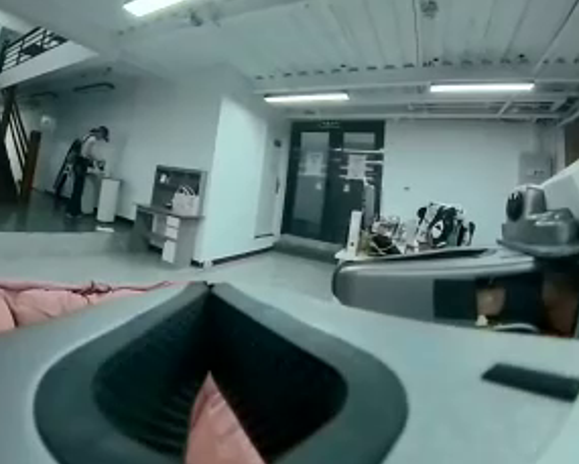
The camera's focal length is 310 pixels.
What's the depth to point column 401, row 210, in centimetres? 542.8
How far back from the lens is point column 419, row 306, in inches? 6.0
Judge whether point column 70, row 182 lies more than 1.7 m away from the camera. yes
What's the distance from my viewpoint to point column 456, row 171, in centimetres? 502.9
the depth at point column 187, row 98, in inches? 153.2
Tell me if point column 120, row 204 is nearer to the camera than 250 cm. no
